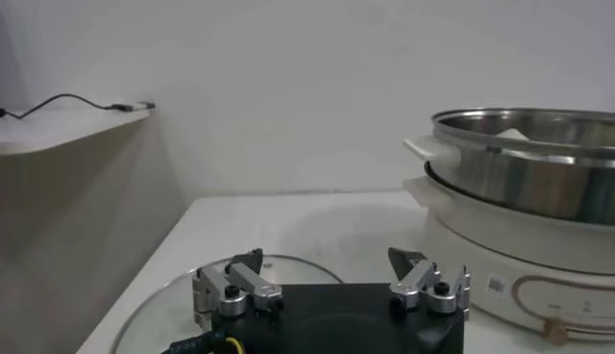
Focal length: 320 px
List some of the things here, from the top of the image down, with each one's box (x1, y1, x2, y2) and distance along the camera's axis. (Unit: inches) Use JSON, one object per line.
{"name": "black USB cable", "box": [0, 93, 156, 119], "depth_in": 24.7}
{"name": "stainless steel steamer pot", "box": [405, 108, 615, 225], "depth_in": 11.3}
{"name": "white shelf", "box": [0, 109, 150, 155], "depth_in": 18.1}
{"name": "white electric cooker", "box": [405, 176, 615, 344], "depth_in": 12.5}
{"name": "clear glass lid", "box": [111, 255, 342, 354], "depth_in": 15.5}

